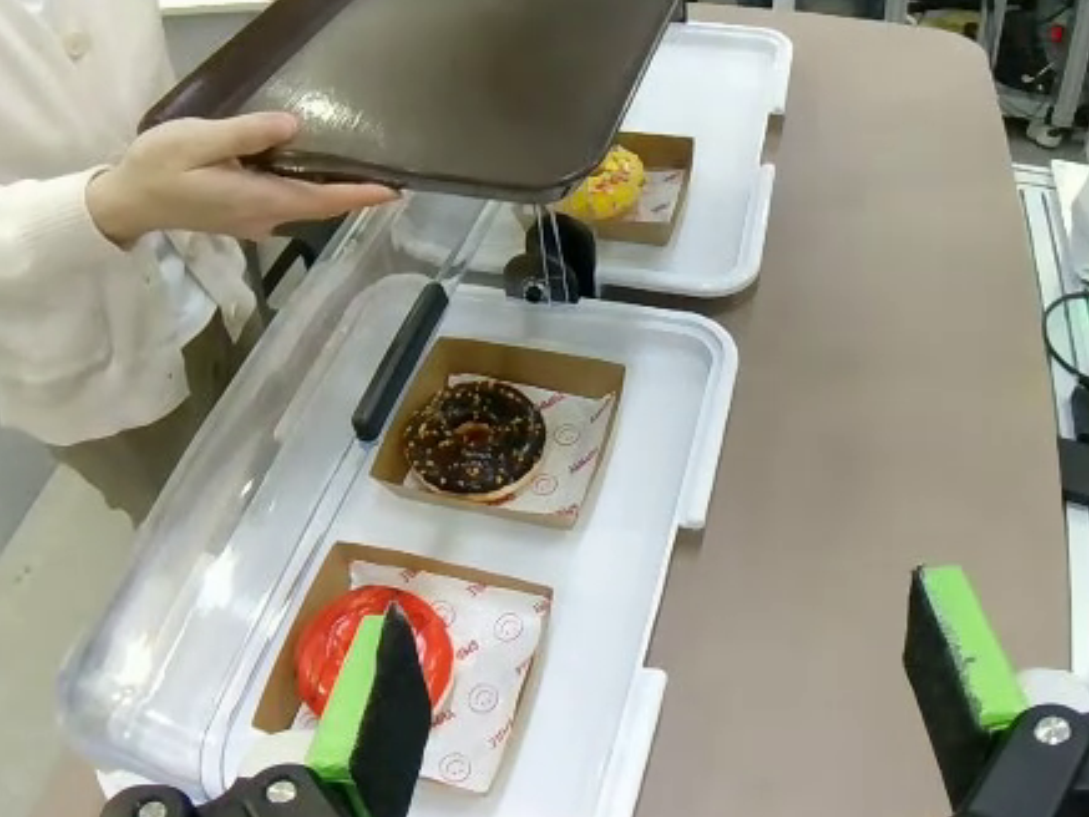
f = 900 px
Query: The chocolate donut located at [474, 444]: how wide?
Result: The chocolate donut located at [474, 444]: about 9.3 cm.
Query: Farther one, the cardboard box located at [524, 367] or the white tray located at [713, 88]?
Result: The white tray.
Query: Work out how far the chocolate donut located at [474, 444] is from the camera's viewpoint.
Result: It's roughly 58.7 cm from the lens.
